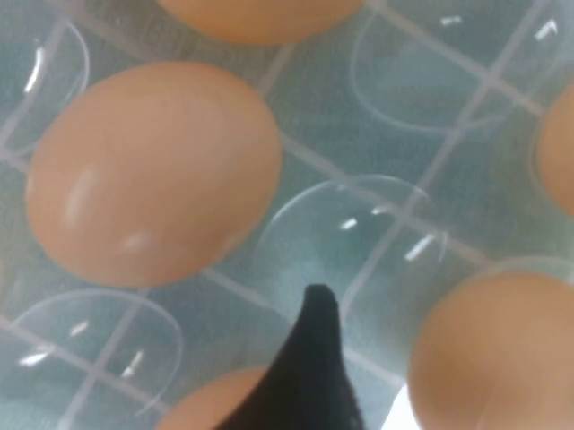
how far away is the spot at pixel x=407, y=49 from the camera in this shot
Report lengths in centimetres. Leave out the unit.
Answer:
14.3
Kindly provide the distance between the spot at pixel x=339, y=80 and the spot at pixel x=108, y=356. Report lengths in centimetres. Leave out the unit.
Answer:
10.0
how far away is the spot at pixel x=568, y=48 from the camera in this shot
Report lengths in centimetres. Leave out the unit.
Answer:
14.3
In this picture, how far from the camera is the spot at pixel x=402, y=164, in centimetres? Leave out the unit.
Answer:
14.8
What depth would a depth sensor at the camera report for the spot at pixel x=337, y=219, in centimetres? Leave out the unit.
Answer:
14.9
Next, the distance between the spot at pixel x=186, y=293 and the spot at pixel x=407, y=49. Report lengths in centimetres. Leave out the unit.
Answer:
8.9
